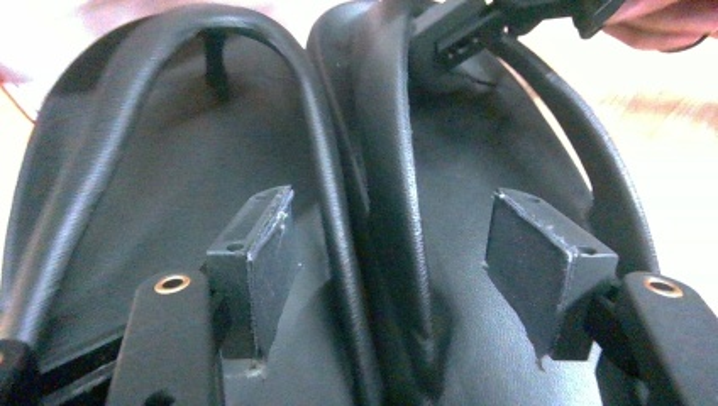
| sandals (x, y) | (168, 170) |
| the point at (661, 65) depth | 25cm |
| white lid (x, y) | not in view |
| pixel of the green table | no green table in view |
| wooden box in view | false |
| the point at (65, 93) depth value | 15cm |
